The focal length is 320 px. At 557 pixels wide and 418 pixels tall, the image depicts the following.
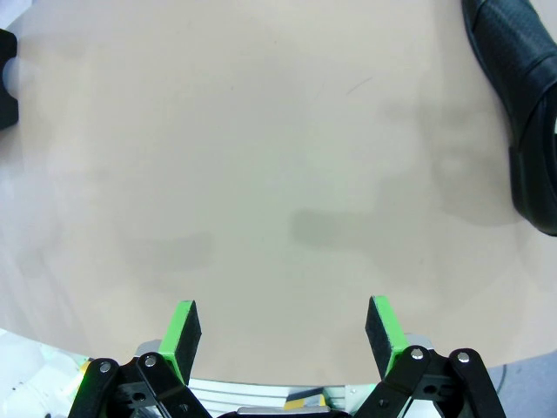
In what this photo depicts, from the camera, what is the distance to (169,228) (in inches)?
13.01

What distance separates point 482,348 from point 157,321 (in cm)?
39.4

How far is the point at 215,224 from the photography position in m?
0.318

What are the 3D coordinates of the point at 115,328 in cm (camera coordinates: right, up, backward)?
(-23.1, -15.9, -38.7)

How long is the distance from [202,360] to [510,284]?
0.372 metres

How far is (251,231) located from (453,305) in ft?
0.734

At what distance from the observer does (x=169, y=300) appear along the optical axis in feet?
1.156

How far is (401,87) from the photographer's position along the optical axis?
253 millimetres

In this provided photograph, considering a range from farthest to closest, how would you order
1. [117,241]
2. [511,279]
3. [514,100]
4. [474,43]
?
[117,241] > [511,279] > [474,43] > [514,100]

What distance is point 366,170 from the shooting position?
276 millimetres

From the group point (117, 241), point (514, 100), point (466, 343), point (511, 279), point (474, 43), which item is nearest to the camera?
point (514, 100)

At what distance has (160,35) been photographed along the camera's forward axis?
0.286 m

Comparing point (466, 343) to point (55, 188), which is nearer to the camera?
point (466, 343)

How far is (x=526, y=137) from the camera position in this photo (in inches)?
7.52

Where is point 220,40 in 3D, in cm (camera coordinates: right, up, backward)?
(-5.7, 17.2, -27.5)

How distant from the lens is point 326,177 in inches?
11.20

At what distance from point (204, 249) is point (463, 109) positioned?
29.2cm

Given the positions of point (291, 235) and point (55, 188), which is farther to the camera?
point (55, 188)

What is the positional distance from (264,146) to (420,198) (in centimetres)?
15.3

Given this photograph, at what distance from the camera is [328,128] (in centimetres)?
27.5

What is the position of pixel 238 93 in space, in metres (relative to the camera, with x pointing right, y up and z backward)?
(-0.039, 0.116, -0.284)

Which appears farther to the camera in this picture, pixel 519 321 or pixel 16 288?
pixel 16 288

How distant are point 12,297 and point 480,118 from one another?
78.5cm
